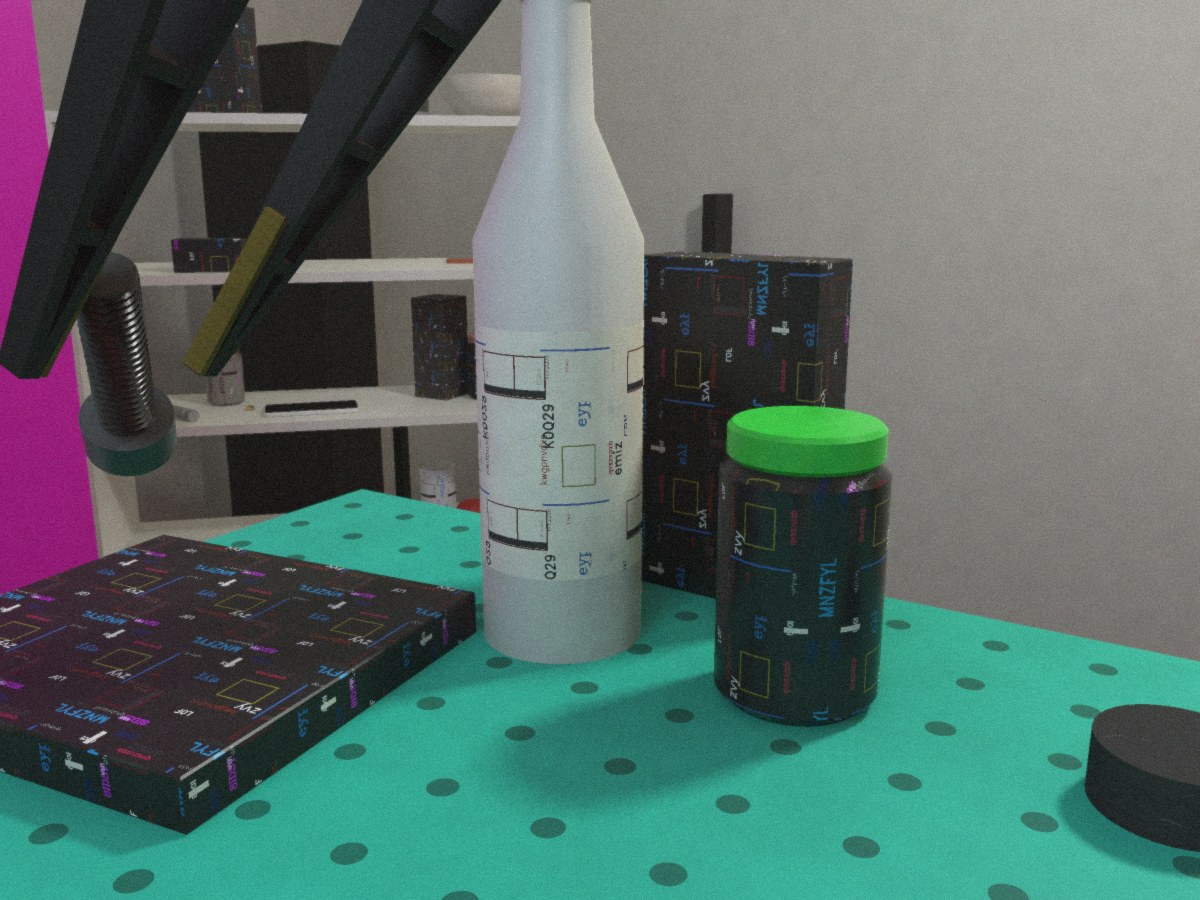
point (x=450, y=59) observed depth (m) ... 0.239
camera depth of point (x=1130, y=2) (m) ... 2.389
camera range to the jar at (x=801, y=563) (m) ... 0.405
estimated depth of the bolt at (x=122, y=378) (m) ... 0.209
depth at point (x=100, y=74) (m) ... 0.165
depth of the box at (x=201, y=670) (m) ... 0.429
depth gap point (x=417, y=249) vs point (x=946, y=154) (m) ... 0.993
